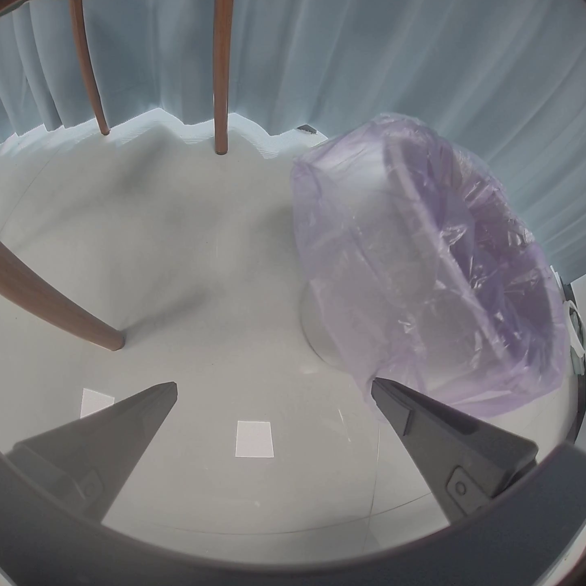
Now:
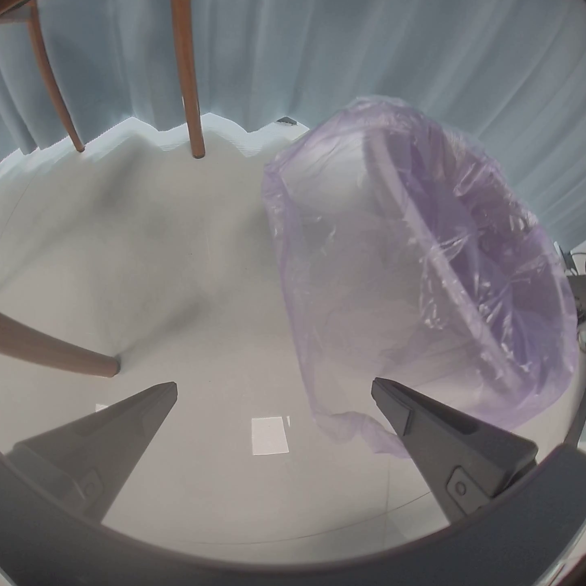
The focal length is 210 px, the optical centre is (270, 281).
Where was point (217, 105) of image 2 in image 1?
[242, 106]
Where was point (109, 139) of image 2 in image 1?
[134, 126]
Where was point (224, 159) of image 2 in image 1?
[244, 158]
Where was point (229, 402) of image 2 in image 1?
[229, 387]
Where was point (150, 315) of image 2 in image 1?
[161, 295]
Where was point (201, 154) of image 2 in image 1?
[224, 151]
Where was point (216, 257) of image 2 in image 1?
[230, 248]
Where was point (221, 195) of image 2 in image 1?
[239, 192]
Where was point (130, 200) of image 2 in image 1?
[151, 186]
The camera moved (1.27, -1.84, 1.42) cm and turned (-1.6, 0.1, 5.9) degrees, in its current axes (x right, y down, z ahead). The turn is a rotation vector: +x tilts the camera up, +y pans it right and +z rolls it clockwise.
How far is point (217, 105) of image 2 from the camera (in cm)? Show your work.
Same point in image 1: (242, 106)
Lens distortion: too large to triangulate
Estimated depth ≈ 40.7 cm
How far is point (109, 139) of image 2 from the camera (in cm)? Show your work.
Same point in image 1: (134, 126)
Lens distortion: too large to triangulate
Estimated depth ≈ 40.4 cm
